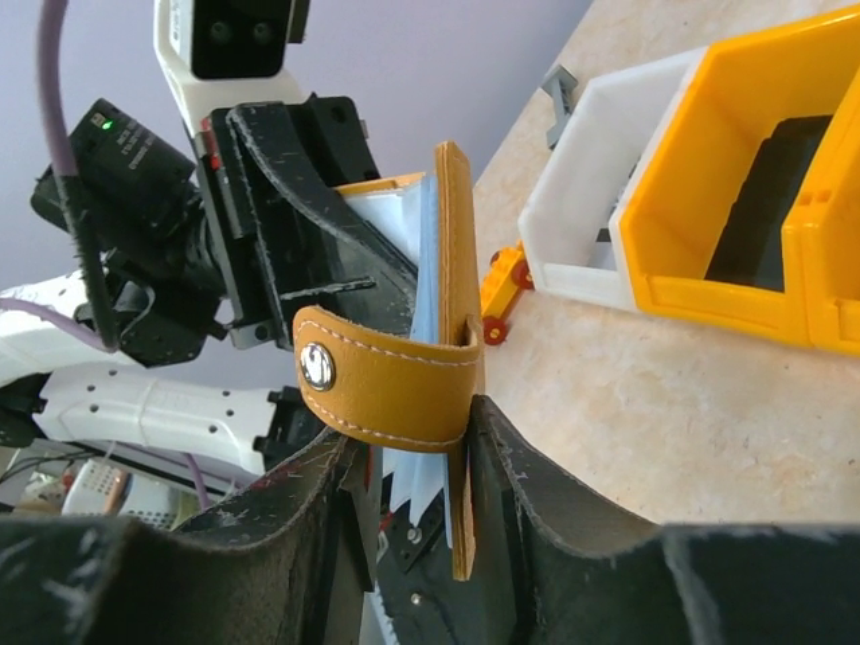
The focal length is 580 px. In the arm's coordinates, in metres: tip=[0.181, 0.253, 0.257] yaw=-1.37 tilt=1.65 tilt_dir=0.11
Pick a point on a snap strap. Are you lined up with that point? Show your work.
Snap strap: at (386, 383)
Going straight down, the gripper lands at: (840, 633)
Offset right in the picture ≈ 0.023 m (as if seen from straight overhead; perspective puts the point's pixel left of the landing spot)
Offset up in the picture ≈ -0.024 m (as if seen from straight overhead; perspective puts the point's pixel above the landing spot)
Picture right, in the arm's axes = (cos(yaw), sin(yaw)) = (cos(-1.37), sin(-1.37)) = (0.199, -0.980)
Picture up, in the arm's axes = (-sin(yaw), cos(yaw)) = (0.980, 0.199)
Move = offset right · picture right + offset up · picture up = 0.023 · (0.199, -0.980) + (-0.024) · (0.980, 0.199) = (-0.019, -0.027) m
Target = tip + move = (0.181, 0.253) + (-0.019, -0.027) = (0.162, 0.226) m
Length of the move = √((-0.019)² + (-0.027)²) = 0.033 m
Lined up (within 0.02 m)? 0.033 ≥ 0.02, so no
